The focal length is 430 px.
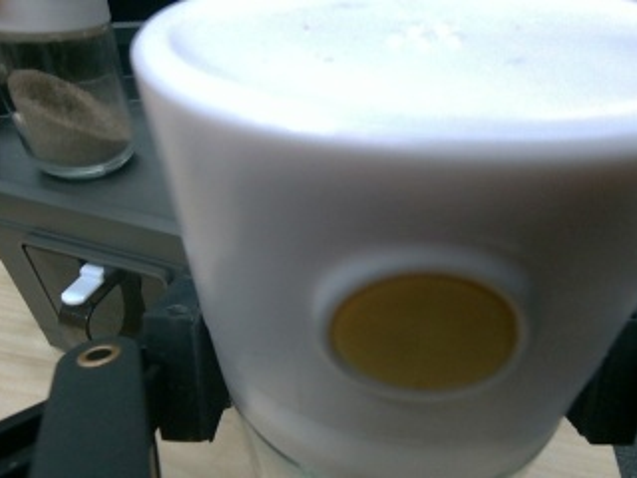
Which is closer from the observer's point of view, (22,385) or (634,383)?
(634,383)

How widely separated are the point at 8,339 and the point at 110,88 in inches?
7.65

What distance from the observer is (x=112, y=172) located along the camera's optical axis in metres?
0.265

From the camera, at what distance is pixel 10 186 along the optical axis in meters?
0.210

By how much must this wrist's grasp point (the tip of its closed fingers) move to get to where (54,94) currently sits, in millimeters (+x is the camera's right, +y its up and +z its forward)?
(-145, 78, 108)

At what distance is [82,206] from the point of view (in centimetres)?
20.2

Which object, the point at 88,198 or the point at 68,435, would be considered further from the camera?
the point at 88,198

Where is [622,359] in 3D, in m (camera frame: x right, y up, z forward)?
(0.051, -0.020, 0.069)

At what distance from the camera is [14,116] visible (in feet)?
0.749

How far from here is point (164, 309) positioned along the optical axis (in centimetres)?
7.5

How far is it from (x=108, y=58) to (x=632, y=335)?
0.833ft

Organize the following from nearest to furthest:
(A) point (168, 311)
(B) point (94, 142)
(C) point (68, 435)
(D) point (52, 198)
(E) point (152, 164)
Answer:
(C) point (68, 435) < (A) point (168, 311) < (D) point (52, 198) < (B) point (94, 142) < (E) point (152, 164)

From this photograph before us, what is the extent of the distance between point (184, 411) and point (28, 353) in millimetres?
287

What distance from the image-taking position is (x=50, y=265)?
0.754 feet

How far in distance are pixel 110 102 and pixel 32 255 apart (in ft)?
0.298

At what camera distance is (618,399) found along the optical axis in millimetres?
71

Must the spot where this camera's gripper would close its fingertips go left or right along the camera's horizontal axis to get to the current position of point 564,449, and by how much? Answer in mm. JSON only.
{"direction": "right", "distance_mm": 142}

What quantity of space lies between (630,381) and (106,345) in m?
0.086

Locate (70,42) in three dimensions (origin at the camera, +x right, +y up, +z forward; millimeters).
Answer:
(-117, 93, 210)

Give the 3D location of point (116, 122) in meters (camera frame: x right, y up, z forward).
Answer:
(-0.115, 0.066, 0.252)

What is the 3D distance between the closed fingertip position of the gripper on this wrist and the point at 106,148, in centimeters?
20.2

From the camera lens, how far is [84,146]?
0.792 ft

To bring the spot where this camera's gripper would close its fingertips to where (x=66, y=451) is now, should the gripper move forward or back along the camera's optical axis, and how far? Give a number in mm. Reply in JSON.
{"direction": "back", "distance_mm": 61}

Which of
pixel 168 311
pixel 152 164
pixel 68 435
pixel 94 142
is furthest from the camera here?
pixel 152 164

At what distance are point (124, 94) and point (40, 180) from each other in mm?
66

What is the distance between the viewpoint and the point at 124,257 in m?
0.208

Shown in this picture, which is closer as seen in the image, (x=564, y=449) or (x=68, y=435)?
(x=68, y=435)
